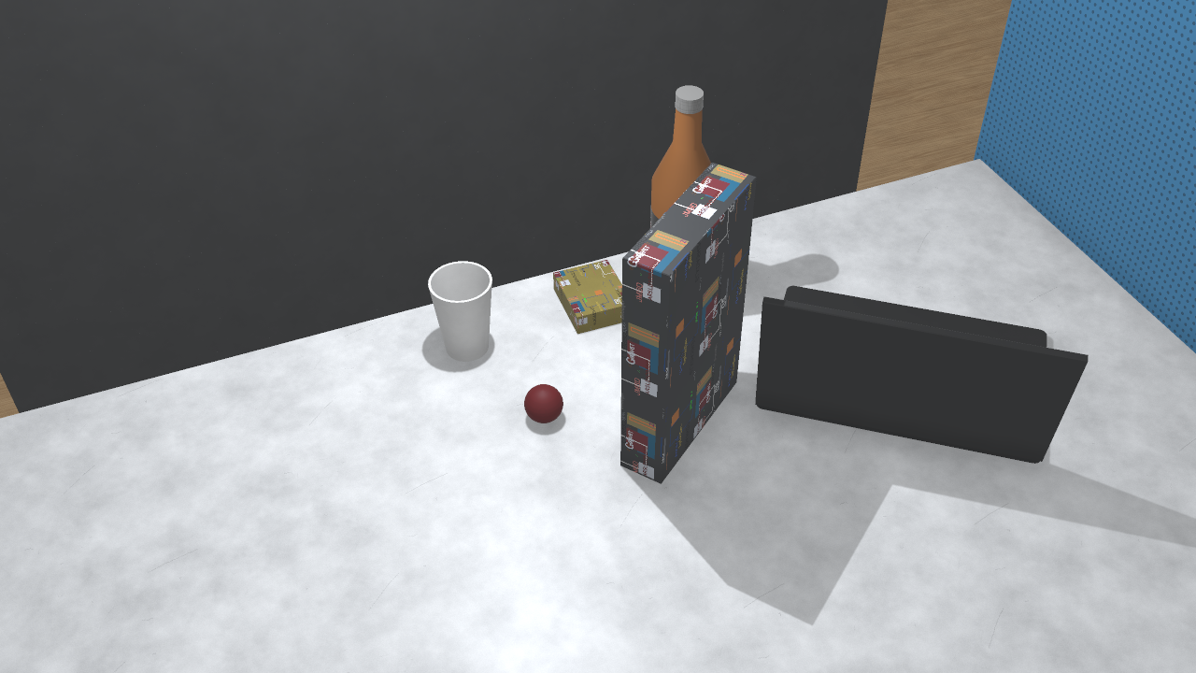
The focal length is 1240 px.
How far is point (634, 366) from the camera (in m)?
1.225
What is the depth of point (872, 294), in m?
1.541
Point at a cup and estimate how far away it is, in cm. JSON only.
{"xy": [464, 316], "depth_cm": 139.9}
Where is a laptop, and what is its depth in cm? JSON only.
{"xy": [914, 373], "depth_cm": 126.3}
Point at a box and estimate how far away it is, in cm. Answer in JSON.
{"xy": [590, 295], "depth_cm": 150.0}
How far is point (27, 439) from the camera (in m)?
1.372
